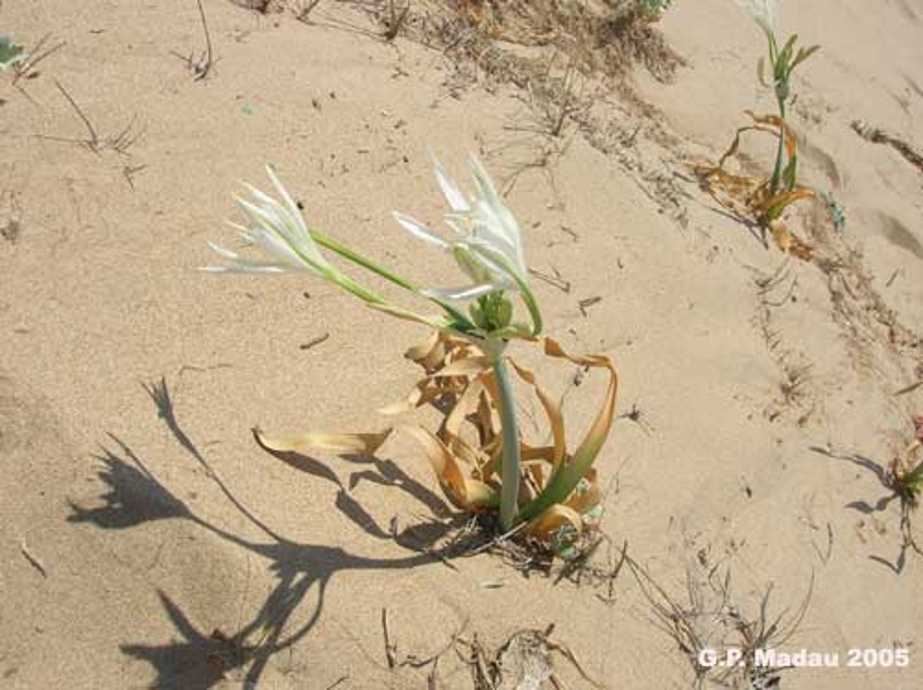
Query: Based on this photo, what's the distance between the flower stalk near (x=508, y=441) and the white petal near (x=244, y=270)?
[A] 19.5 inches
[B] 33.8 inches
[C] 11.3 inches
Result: C
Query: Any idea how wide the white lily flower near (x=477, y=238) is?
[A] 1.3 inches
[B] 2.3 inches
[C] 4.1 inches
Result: C
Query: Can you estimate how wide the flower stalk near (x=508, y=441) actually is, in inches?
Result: 0.5 inches
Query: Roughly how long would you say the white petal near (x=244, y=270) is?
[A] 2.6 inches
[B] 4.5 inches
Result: A
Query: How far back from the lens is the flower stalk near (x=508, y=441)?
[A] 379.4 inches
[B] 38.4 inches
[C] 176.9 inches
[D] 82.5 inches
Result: B
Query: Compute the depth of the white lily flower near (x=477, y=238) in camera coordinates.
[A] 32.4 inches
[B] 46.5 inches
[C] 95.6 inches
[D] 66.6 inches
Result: A
